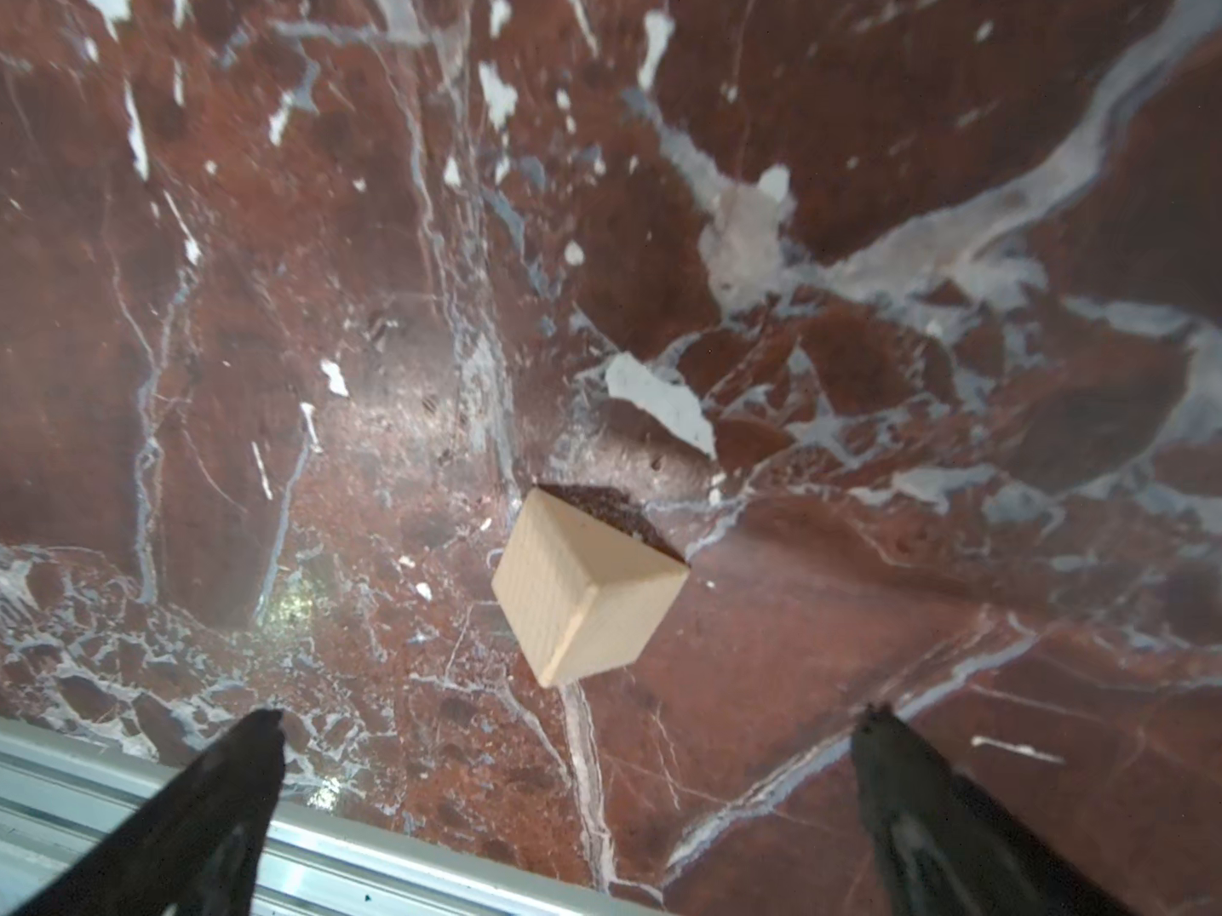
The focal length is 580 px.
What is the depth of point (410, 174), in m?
0.112
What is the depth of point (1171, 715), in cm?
11.4
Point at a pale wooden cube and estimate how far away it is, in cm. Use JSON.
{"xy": [586, 587], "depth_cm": 11.2}
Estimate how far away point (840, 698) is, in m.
0.131
